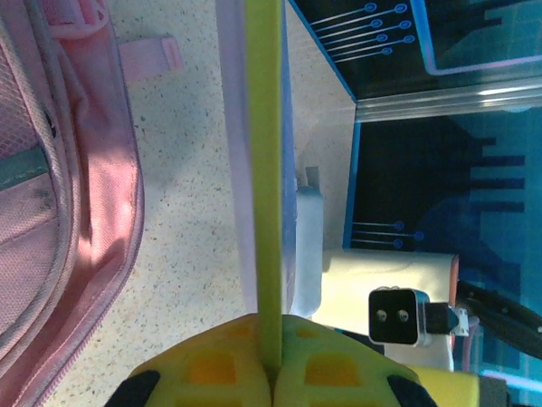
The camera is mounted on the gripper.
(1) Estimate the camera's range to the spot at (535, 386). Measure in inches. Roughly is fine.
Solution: 22 inches
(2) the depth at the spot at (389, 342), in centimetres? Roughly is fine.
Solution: 26 centimetres
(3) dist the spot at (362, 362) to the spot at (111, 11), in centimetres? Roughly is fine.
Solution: 28 centimetres
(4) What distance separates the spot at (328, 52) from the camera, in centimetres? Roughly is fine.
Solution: 63 centimetres
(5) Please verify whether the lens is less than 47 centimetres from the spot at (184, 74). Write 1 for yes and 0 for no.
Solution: 1
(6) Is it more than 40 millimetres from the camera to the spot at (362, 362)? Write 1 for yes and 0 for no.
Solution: 1
